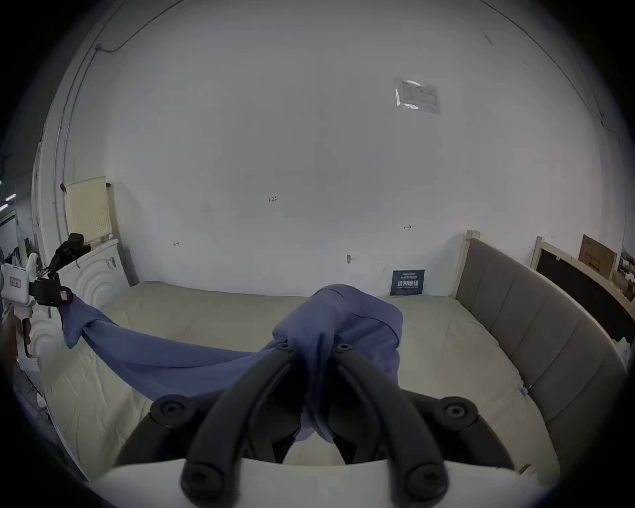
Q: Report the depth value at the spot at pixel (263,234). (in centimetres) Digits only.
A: 84
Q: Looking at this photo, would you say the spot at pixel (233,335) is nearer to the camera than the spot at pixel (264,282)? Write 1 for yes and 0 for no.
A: 1
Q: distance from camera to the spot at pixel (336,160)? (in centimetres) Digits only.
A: 71
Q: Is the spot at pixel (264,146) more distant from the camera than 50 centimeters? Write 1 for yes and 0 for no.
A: 1
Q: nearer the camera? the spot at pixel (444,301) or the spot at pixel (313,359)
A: spot at pixel (313,359)
